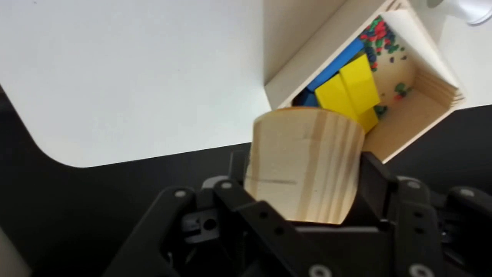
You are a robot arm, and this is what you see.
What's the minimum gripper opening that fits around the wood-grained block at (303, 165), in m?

The wood-grained block at (303, 165): about 0.06 meters.

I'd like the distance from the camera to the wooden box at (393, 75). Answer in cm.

30 centimeters.

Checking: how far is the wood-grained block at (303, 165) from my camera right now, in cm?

The wood-grained block at (303, 165) sits about 16 centimeters away.

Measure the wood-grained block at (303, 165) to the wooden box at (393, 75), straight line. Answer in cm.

Straight line: 21 centimeters.

